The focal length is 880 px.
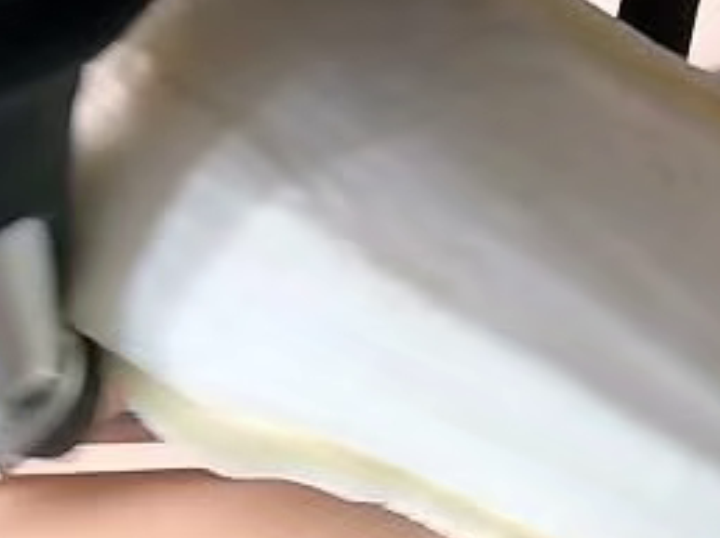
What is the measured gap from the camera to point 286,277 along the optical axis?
8.4 centimetres

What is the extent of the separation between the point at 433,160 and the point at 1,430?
0.045 meters

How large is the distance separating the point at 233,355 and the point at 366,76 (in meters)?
0.030

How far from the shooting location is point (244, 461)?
0.096 metres

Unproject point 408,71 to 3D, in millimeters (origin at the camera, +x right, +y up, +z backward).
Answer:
(5, 20, -88)

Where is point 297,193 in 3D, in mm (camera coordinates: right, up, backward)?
(-6, 7, -84)

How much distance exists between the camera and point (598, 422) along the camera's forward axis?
0.296 feet

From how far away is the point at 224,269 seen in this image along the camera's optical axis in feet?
0.278

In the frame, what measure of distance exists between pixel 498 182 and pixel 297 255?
0.021m

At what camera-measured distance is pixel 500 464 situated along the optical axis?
0.305 ft

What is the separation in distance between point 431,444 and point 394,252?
2.2cm

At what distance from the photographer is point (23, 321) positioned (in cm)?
7.3

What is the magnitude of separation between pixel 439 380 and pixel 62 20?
0.049 m

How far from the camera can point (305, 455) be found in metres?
0.094

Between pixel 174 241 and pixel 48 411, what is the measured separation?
0.018 metres

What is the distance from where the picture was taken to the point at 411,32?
0.089 metres

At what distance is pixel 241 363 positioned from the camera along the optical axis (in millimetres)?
88

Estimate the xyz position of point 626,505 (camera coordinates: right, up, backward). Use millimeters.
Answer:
(29, -26, -95)
